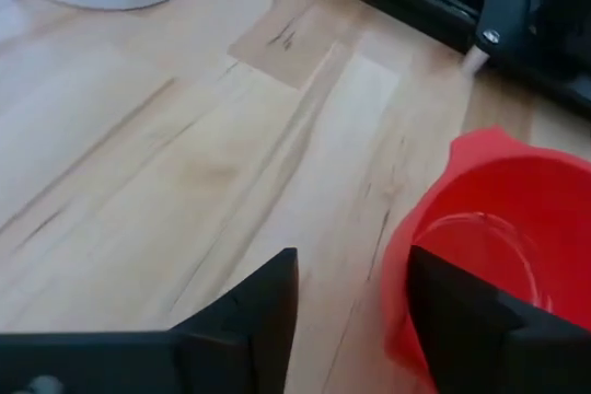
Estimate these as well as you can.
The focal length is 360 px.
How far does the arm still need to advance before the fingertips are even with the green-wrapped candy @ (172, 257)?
I can't find the green-wrapped candy in this picture.
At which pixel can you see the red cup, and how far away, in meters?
(511, 252), 0.146 meters
